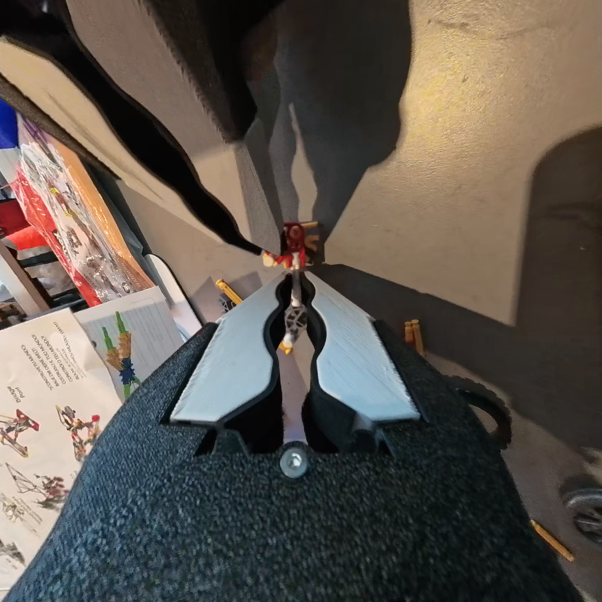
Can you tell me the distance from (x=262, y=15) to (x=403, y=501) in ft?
0.558

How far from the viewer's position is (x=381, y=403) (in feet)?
0.219

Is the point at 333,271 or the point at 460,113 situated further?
the point at 333,271

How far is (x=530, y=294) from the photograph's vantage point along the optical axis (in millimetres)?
105

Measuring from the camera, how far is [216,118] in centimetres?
6.6

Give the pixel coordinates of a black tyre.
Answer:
(488, 420)

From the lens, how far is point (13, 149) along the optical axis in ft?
1.190

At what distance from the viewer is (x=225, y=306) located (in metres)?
0.226

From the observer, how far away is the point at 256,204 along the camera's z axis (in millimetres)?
93

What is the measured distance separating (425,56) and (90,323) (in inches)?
9.36

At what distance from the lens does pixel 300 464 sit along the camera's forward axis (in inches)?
2.06

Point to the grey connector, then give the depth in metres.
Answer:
(294, 320), 0.162 metres

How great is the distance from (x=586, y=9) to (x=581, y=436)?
0.527 feet

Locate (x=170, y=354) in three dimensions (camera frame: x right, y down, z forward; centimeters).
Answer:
(-10.4, 4.2, 20.2)

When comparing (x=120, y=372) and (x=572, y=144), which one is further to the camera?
(x=120, y=372)

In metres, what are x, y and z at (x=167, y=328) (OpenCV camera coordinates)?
(-0.105, 0.022, 0.200)

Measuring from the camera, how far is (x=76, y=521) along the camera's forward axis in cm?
4.7

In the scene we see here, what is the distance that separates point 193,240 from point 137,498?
0.203 metres

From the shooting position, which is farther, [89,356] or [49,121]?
[89,356]
